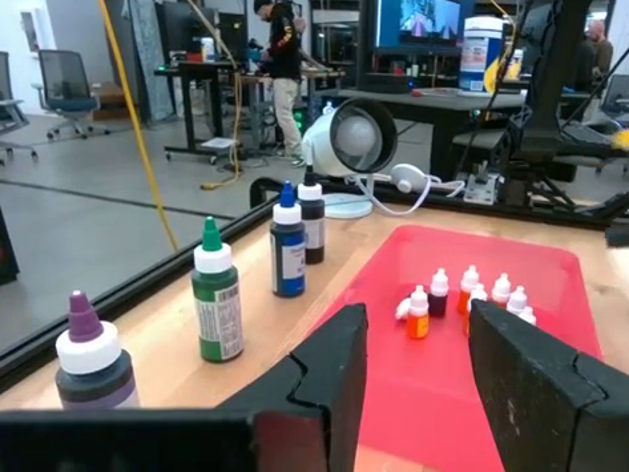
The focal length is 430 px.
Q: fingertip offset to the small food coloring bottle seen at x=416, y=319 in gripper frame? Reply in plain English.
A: Relative to the gripper's fingertips, the small food coloring bottle seen at x=416, y=319 is positioned 2.6 centimetres right, 14.2 centimetres down and 23.7 centimetres forward.
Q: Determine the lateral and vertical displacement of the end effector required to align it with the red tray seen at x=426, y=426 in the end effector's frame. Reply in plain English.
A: To line the gripper up with the red tray seen at x=426, y=426 in its own frame, it should move 2.1 centimetres right and 14.3 centimetres down.
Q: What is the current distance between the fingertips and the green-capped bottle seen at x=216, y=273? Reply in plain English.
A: From the fingertips, the distance to the green-capped bottle seen at x=216, y=273 comes to 24.6 centimetres.
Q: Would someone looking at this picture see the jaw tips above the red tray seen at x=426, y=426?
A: Yes.
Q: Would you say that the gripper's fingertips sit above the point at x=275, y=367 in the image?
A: Yes.
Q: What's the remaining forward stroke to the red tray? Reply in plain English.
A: The fingertips would draw level with the red tray after a forward move of 11.2 centimetres.
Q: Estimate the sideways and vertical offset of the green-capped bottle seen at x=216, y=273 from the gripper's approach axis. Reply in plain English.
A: The alignment correction needed for the green-capped bottle seen at x=216, y=273 in gripper coordinates is 12.9 centimetres left and 7.8 centimetres down.
